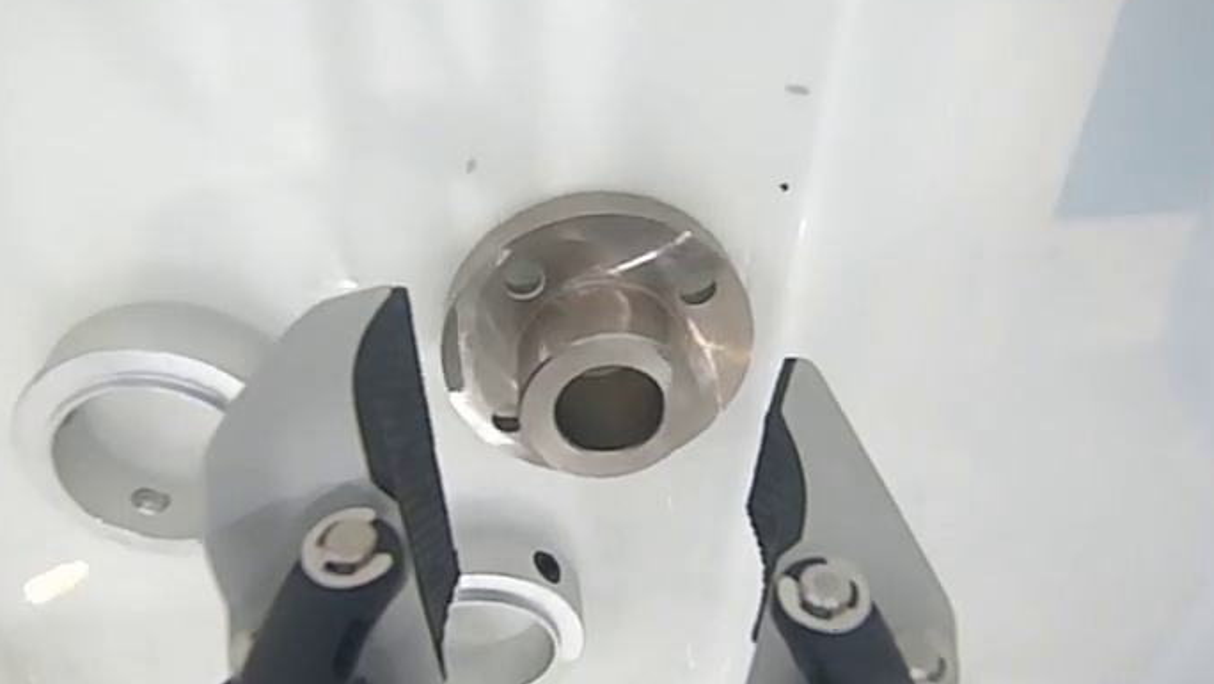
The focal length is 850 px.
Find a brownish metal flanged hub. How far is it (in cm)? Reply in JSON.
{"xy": [599, 349], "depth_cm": 13.0}
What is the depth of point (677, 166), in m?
0.14
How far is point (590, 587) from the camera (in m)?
0.20
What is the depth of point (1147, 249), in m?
0.16
